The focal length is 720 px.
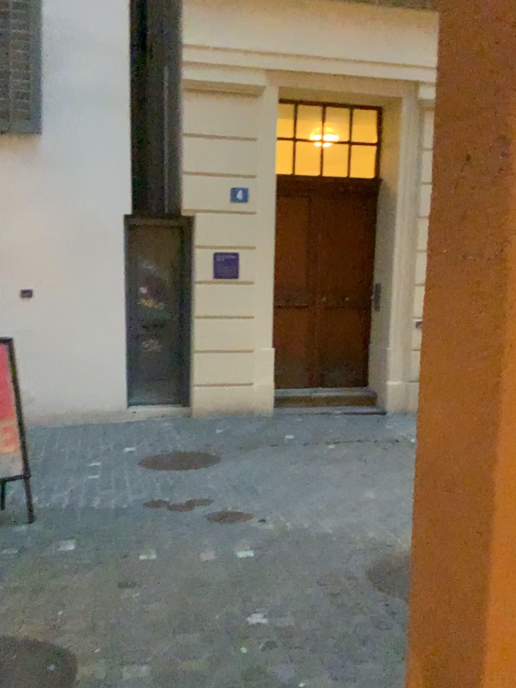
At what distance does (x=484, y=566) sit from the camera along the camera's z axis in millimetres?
1347

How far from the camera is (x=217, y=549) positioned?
3745 millimetres

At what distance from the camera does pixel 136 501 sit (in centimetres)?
465

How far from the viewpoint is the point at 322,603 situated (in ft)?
10.1

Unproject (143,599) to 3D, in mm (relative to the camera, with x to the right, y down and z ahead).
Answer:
(-502, 1121, 3100)

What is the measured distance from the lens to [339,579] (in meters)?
3.33

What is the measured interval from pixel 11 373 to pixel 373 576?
8.43ft

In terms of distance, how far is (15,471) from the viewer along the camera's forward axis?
4.39m

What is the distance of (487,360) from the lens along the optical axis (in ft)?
4.52

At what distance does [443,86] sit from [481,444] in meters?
0.81

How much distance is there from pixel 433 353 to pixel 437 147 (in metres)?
0.47

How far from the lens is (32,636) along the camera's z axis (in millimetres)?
2747

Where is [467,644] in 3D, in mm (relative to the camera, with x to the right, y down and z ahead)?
(426, 610, 1450)

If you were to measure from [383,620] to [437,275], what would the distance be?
1.82 meters

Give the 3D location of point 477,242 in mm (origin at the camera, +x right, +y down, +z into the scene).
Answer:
(441, -204, 1453)

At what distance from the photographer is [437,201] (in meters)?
1.64
